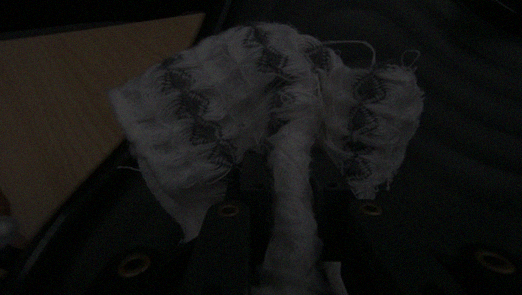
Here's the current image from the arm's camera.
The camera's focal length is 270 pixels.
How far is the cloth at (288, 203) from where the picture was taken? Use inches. 3.2 inches
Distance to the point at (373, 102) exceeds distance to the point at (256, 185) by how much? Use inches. 0.9 inches
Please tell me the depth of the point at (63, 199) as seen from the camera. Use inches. 8.9 inches
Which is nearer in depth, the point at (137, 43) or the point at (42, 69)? the point at (42, 69)
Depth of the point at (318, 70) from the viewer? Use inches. 4.3 inches
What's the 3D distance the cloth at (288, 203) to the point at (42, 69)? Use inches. 13.9 inches
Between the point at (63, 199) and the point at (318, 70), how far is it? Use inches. 9.3 inches
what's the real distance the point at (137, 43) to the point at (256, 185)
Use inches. 14.6 inches
